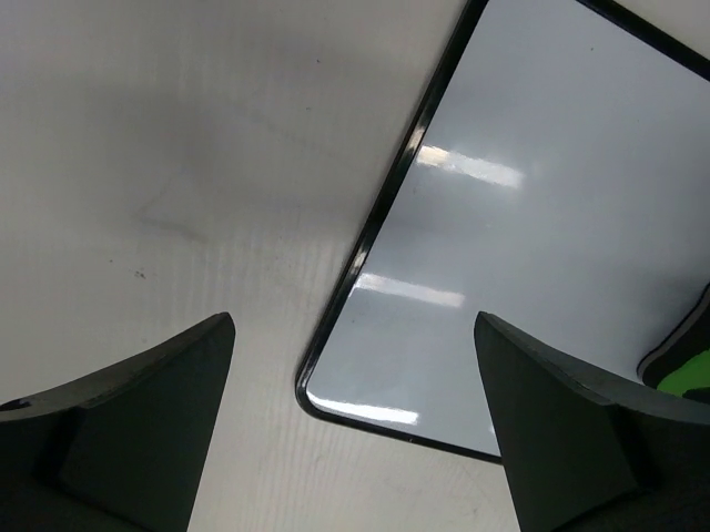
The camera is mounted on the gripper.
Q: Not the pixel distance, the real one: how far is the board at (533, 223) from the spot at pixel (57, 318)?
A: ~211mm
Q: What's the camera's distance to the board at (533, 223)?
A: ~188mm
Q: distance from the spot at pixel (424, 318) to the spot at pixel (172, 152)?
A: ~127mm
